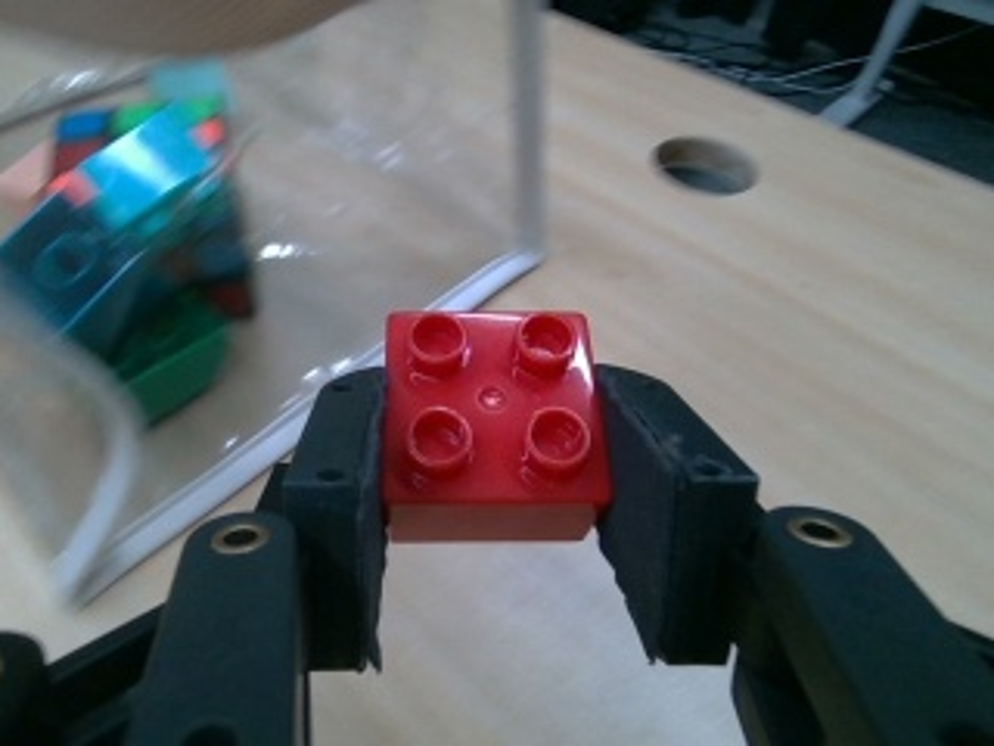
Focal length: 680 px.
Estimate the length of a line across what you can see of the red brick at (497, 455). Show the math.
Physical size ≈ 3.6 cm
Opposite edges: (497, 312), (497, 539)
Size in the image = 539 - 312 = 227 px
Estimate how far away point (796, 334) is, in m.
0.254
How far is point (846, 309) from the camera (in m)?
0.264
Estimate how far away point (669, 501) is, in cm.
7.1
